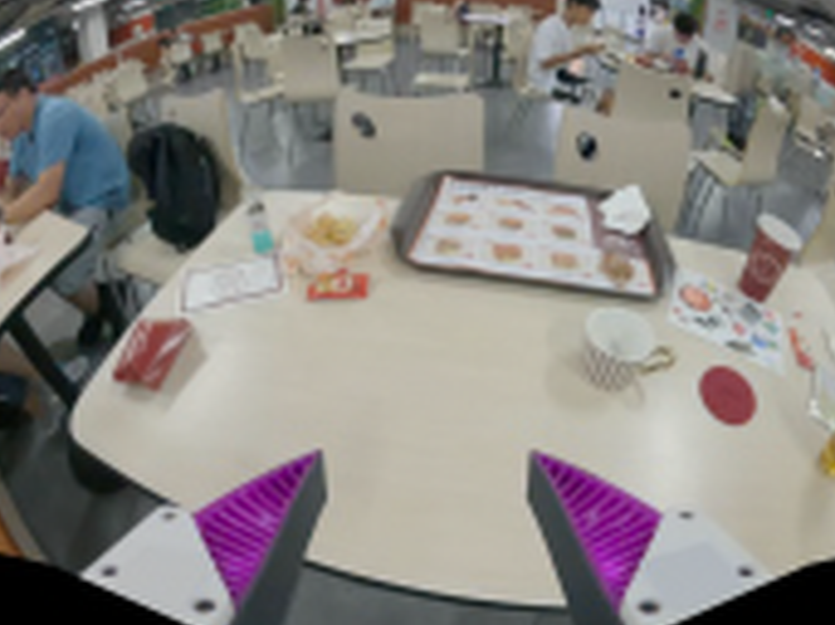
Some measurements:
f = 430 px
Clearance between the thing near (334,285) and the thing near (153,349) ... 0.159 metres
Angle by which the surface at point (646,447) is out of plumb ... 90 deg
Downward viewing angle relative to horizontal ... 45 deg
